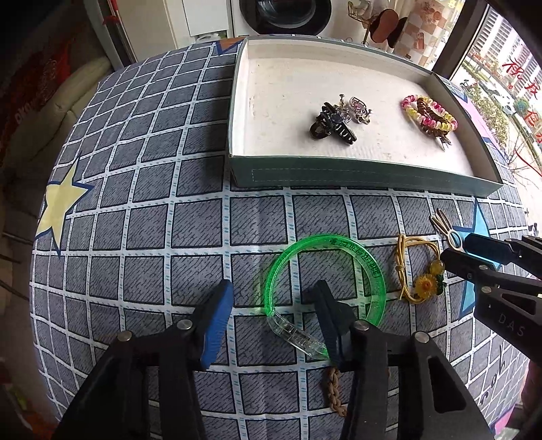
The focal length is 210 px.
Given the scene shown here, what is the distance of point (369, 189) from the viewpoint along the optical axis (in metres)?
0.148

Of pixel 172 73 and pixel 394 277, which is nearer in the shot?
pixel 394 277

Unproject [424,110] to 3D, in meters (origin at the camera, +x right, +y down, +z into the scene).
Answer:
(0.170, -0.136, 0.159)

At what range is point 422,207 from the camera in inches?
5.72

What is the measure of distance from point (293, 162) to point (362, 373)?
0.357ft

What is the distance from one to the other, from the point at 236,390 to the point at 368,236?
13.8cm

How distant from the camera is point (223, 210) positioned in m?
0.140

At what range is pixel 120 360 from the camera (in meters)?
0.050

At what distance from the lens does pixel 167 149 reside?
0.157 metres

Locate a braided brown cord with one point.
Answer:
[334,389]

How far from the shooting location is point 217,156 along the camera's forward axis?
15.4 cm

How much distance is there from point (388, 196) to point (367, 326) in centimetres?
11.2

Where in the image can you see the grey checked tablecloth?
[136, 210]

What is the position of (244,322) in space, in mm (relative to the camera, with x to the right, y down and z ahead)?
(-18, 56, 119)

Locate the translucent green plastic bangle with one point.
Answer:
[378, 271]

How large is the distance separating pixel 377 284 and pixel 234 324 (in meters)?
0.093

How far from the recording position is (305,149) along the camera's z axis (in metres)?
0.154

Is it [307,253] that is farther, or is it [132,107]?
[132,107]

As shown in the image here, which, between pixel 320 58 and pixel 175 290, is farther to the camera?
pixel 320 58

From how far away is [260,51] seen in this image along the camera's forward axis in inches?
7.59
